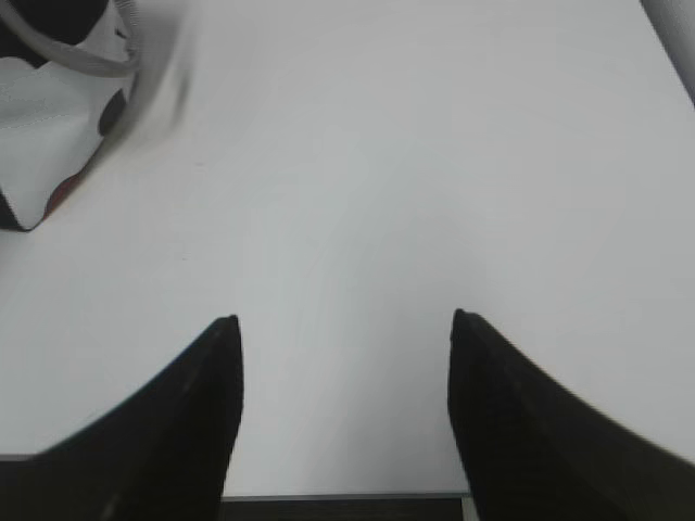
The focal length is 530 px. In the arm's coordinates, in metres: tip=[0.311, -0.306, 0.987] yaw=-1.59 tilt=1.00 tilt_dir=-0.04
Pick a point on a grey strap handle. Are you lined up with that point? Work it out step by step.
Grey strap handle: pixel (61, 53)
Going straight down, the gripper lands at: (327, 493)
Gap right in the image ~ -0.188 m
Gap up in the image ~ 0.274 m
Image right, in the arm's axes = (cos(yaw), sin(yaw)) = (cos(-1.59), sin(-1.59)) = (-0.019, -1.000)
Image up, in the arm's axes = (-sin(yaw), cos(yaw)) = (1.000, -0.019)
Move = gap right * image right + gap up * image up = -0.188 * (-0.019, -1.000) + 0.274 * (1.000, -0.019) = (0.278, 0.183) m
New position = tip + move = (0.311, -0.306) + (0.278, 0.183) = (0.589, -0.123) m
Length of the move = sqrt(0.278**2 + 0.183**2) = 0.333 m
Lined up (within 0.02 m)? 0.333 >= 0.02, so no
